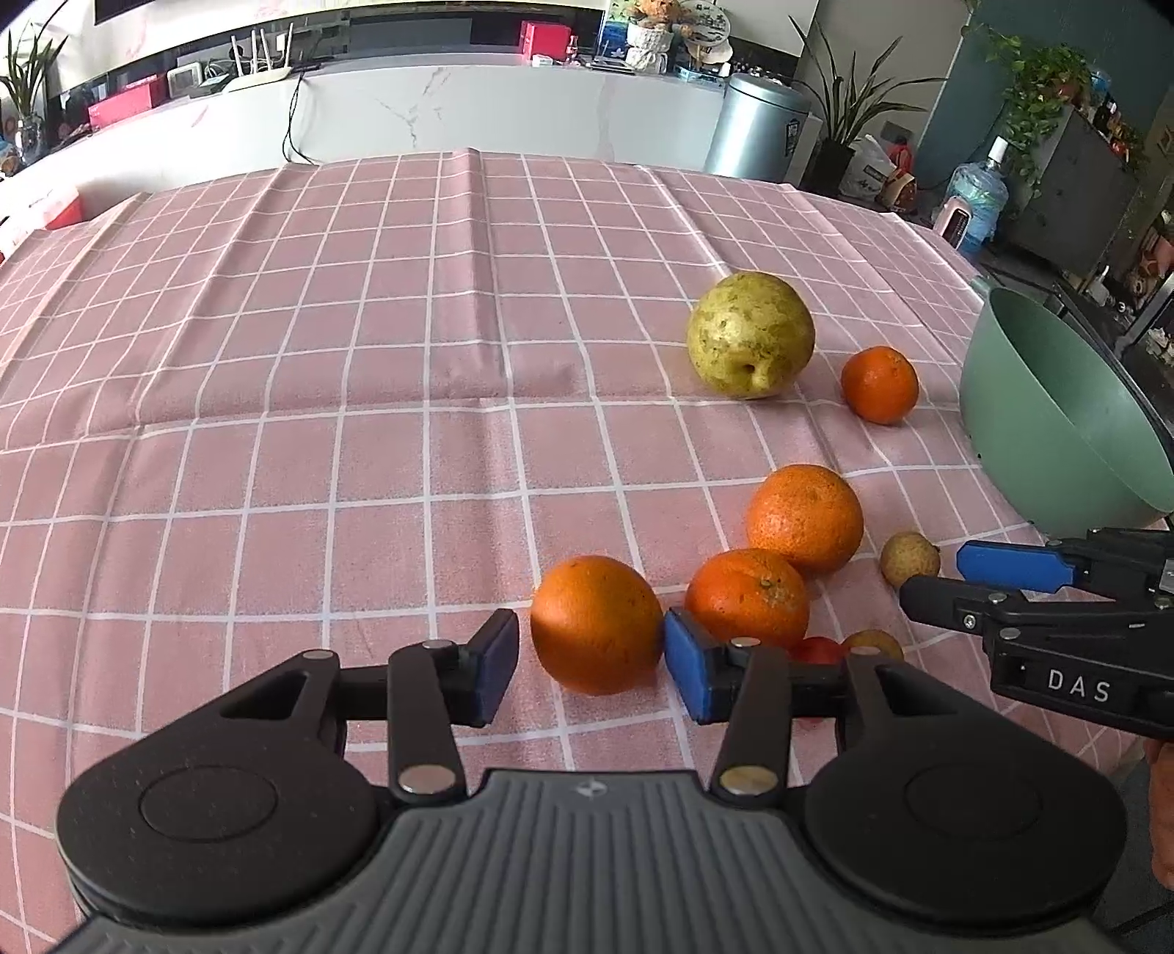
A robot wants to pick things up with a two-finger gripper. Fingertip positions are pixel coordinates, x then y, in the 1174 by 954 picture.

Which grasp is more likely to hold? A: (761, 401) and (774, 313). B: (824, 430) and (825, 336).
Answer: A

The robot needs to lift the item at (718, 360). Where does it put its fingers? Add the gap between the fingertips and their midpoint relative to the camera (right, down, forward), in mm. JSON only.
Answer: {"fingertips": [[667, 305], [827, 379]], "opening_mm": 88, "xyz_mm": [78, -74, 255]}

